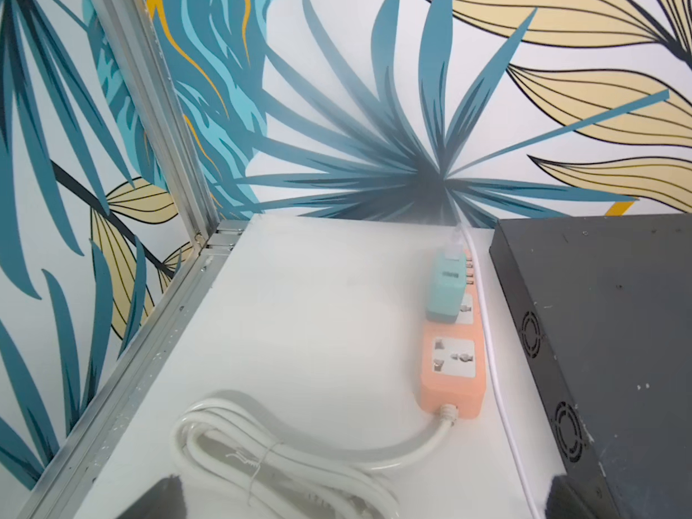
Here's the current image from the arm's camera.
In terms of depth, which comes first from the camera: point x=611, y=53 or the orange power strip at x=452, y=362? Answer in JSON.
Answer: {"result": "orange power strip at x=452, y=362"}
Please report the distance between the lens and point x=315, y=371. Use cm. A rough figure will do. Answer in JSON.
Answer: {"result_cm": 32}
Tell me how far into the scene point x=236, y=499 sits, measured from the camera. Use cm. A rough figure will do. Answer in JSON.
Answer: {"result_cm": 25}
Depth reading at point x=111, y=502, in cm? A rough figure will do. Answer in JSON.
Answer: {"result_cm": 26}
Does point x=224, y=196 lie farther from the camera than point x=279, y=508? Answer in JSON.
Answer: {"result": true}
